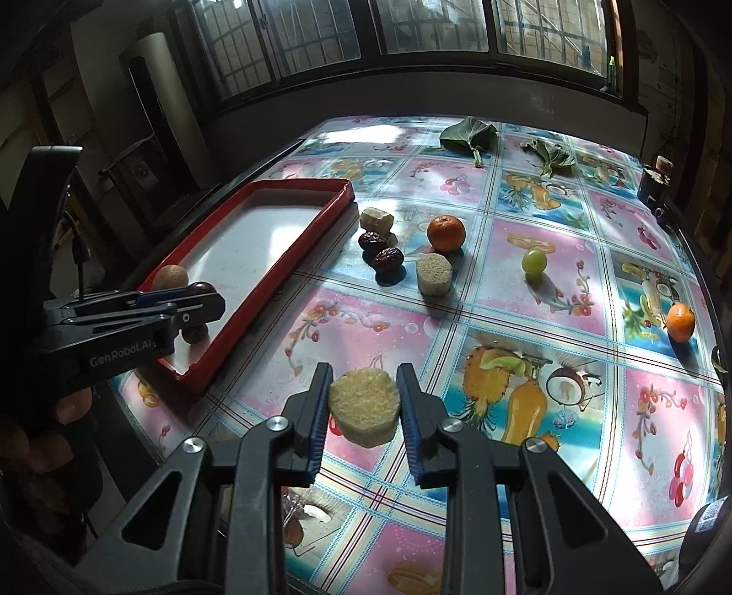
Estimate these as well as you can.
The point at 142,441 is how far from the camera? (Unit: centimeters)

About 17.3 centimetres from the camera.

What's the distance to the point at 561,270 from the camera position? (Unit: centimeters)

It's roughly 21.7 centimetres from the lens.

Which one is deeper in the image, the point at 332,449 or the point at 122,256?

Farther: the point at 122,256

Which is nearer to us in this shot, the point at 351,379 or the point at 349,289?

I'd say the point at 351,379.

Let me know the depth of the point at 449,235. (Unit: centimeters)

That's 24.0 centimetres.

